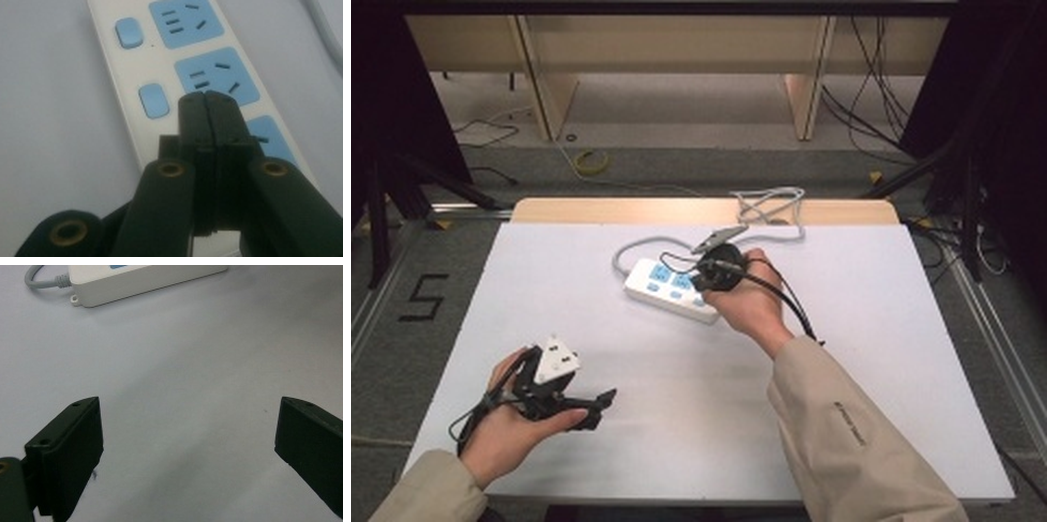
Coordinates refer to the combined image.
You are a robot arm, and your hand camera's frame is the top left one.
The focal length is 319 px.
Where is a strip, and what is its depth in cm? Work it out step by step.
Position in the image: (115, 1)
Edges: (127, 123), (246, 56)
Span in pixels = √((246 − 127)² + (123 − 56)²) = 137 px
Real span ≈ 7.2 cm
Depth = focal length × real span / span in pixels = 319 × 7.2 / 137 = 16.8 cm
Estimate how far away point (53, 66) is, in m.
0.193
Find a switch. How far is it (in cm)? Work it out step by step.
Position in the image: (154, 99)
Edges: (148, 83), (159, 117)
Span in pixels = √((159 − 148)² + (117 − 83)²) = 36 px
Real span ≈ 1.8 cm
Depth = focal length × real span / span in pixels = 319 × 1.8 / 36 = 16.0 cm
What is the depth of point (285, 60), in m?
0.205
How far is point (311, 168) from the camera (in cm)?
17.3
